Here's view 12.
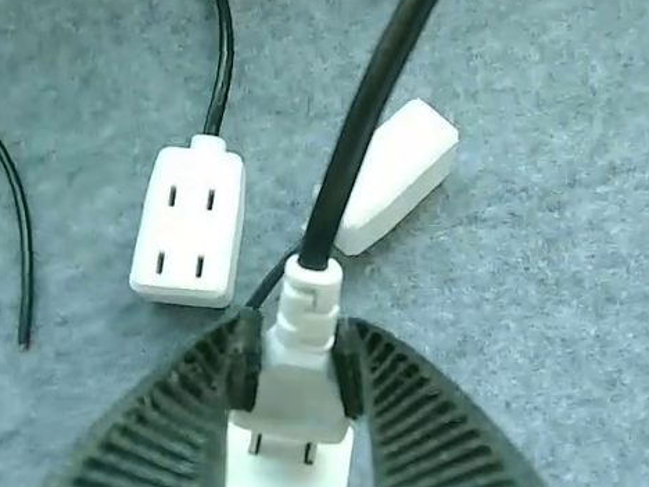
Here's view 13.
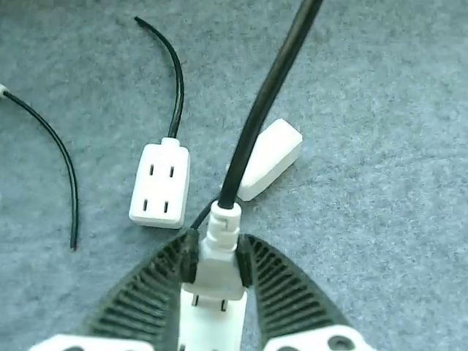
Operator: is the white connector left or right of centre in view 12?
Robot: Left.
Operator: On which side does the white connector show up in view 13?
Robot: Left.
